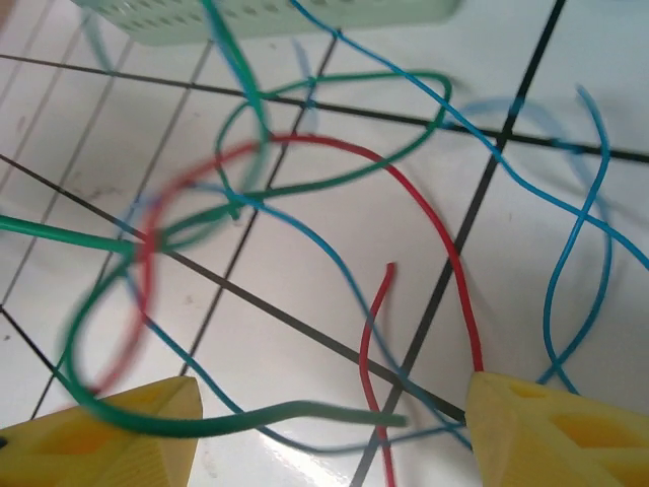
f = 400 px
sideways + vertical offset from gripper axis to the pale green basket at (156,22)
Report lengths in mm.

Left by 111 millimetres, then up by 88 millimetres.

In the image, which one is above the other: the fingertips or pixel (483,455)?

The fingertips.

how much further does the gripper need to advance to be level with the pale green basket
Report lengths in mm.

224 millimetres.

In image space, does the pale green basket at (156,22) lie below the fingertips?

No.

